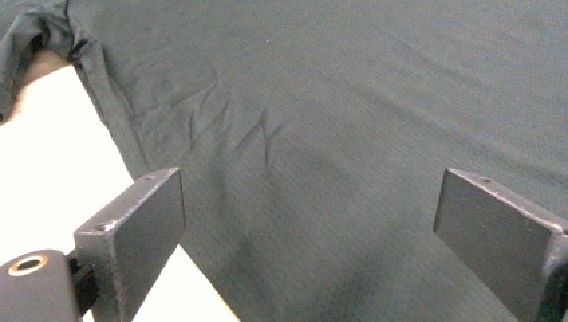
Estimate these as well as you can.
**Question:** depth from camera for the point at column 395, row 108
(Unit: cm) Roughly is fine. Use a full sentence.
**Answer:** Relative to the camera, the point at column 395, row 108 sits at a depth of 17 centimetres.

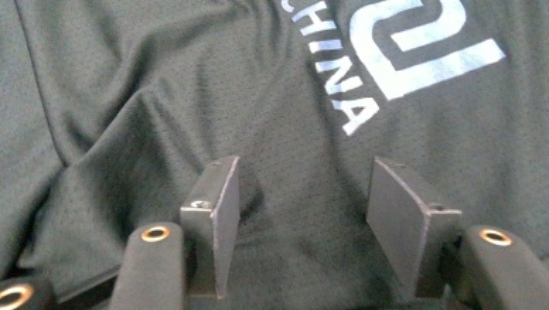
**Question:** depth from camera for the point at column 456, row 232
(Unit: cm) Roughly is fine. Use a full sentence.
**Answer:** Relative to the camera, the point at column 456, row 232 sits at a depth of 7 centimetres.

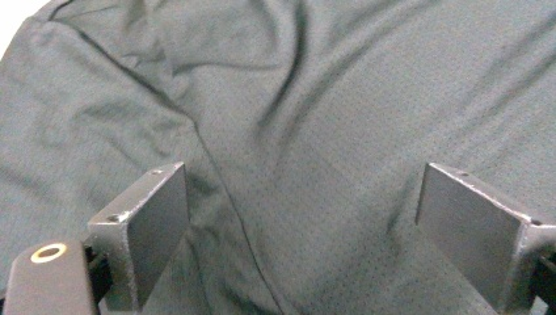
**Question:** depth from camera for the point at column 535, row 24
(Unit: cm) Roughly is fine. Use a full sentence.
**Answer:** Relative to the camera, the point at column 535, row 24 sits at a depth of 16 centimetres.

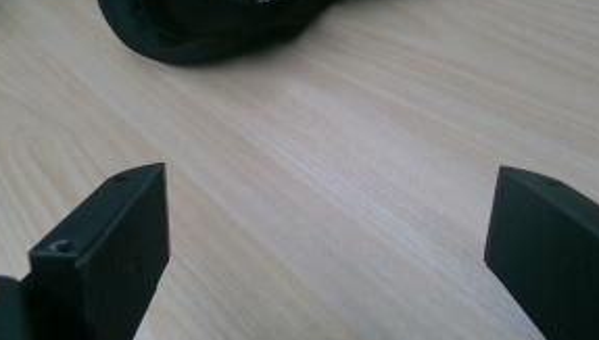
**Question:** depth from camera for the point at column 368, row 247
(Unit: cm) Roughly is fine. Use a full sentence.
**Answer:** Relative to the camera, the point at column 368, row 247 sits at a depth of 15 centimetres.

